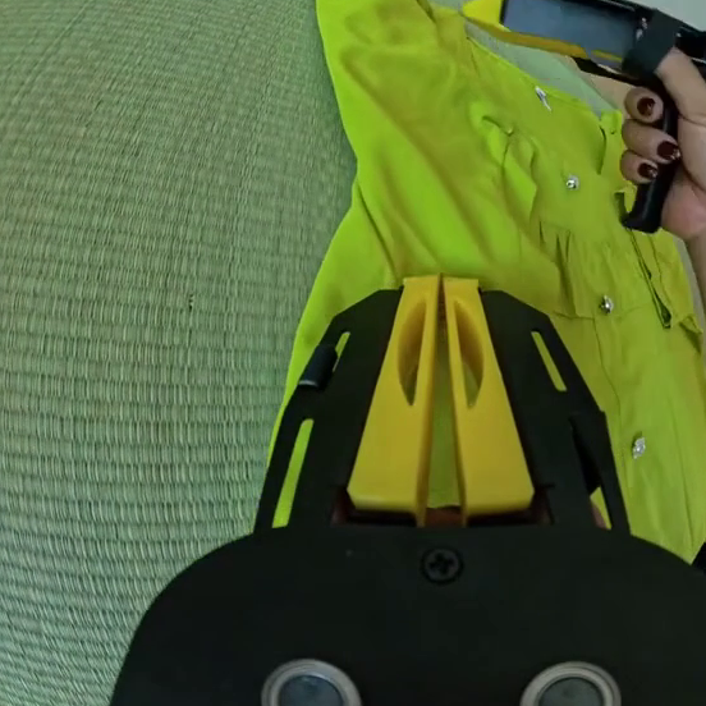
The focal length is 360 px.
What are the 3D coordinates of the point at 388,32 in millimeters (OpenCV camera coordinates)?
(12, -219, 186)

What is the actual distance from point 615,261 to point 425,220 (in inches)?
9.84

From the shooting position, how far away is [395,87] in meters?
0.18

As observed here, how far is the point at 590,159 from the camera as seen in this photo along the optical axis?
0.998ft

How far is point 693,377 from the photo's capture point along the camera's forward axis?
1.095ft

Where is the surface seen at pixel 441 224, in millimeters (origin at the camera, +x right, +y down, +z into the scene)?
(47, -70, 183)

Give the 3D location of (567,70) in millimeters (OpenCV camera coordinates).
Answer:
(296, -411, 352)

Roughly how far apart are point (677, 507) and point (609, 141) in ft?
1.46

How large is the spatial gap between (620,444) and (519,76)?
37.9 cm

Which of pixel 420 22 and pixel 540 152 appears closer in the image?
pixel 420 22

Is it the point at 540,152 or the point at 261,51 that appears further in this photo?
the point at 540,152

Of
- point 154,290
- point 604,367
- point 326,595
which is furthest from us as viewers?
point 604,367

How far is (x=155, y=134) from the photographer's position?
0.14 metres

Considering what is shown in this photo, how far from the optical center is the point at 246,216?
156 millimetres

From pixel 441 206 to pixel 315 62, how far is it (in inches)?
5.05

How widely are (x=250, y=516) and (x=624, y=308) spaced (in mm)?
351

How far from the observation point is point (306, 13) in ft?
0.60

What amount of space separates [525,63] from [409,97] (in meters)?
0.26

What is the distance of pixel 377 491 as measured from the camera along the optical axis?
0.07 metres

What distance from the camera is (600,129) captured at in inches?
12.21

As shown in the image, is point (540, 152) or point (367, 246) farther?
point (540, 152)

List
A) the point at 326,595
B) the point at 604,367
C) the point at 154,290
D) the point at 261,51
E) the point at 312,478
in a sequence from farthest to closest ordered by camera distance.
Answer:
1. the point at 604,367
2. the point at 261,51
3. the point at 154,290
4. the point at 312,478
5. the point at 326,595

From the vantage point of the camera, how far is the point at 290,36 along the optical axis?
0.18m
